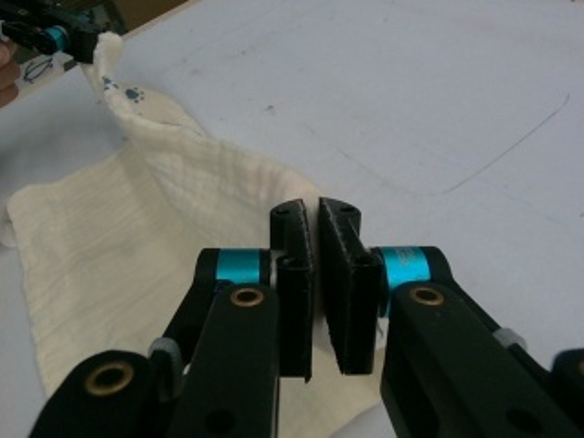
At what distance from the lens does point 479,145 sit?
0.255 meters

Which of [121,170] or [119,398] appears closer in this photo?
[119,398]

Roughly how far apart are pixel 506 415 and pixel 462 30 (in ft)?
1.206

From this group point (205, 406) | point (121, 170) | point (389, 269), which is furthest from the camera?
point (121, 170)

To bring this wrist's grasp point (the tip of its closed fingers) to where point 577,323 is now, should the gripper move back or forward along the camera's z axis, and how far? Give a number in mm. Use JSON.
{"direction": "forward", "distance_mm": 63}

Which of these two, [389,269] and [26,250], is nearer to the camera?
[389,269]

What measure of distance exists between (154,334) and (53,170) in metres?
0.222

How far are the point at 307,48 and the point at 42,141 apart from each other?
0.282 metres

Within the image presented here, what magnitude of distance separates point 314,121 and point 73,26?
17.9cm

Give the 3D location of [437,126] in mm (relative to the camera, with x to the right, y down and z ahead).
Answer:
(98, -62, 273)

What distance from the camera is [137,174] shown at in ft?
1.032

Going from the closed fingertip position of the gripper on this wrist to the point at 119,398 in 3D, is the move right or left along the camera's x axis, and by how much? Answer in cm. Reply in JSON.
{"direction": "left", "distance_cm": 2.4}

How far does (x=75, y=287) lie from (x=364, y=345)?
23.2 centimetres

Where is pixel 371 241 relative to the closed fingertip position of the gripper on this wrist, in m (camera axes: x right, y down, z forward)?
(0.042, 0.006, 0.112)

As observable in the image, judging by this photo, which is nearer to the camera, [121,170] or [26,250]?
[26,250]

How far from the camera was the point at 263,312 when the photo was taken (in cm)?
6.5

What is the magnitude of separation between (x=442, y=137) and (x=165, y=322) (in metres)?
0.209

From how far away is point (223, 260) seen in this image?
0.279 ft

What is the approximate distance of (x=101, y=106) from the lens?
40.6 cm

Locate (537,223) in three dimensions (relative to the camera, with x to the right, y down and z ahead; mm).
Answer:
(126, 2, 210)

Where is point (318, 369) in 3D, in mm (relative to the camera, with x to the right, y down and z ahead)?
(12, 70, 185)

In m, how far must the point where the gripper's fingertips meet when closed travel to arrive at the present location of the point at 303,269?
0.034

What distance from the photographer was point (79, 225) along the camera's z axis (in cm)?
29.0

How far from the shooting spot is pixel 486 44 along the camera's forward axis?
0.322 metres

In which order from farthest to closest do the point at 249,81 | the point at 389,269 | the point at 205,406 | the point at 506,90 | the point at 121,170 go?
the point at 249,81, the point at 121,170, the point at 506,90, the point at 389,269, the point at 205,406

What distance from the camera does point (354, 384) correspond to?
178mm

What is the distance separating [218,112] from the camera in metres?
0.347
